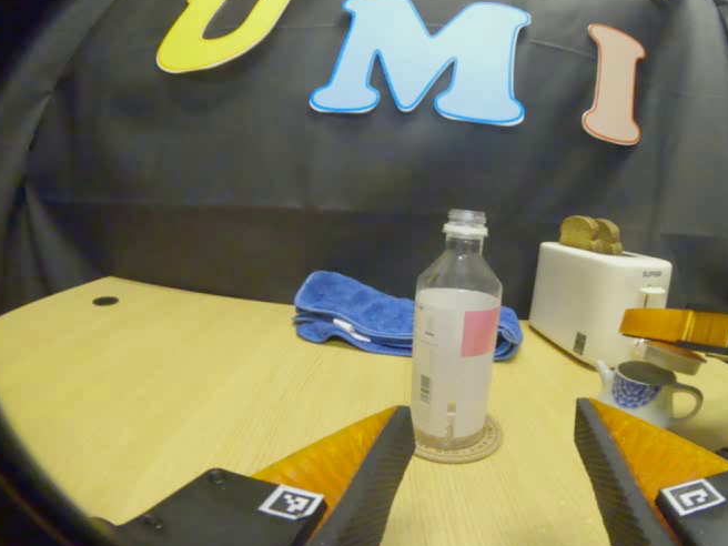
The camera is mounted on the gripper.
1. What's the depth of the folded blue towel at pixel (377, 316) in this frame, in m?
0.559 m
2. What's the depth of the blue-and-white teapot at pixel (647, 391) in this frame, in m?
0.213 m
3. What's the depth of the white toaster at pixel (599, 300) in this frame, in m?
0.382 m
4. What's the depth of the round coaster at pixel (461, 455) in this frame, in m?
0.253 m
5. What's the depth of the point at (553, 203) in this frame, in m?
0.540 m
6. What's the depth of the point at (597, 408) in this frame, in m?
0.109 m
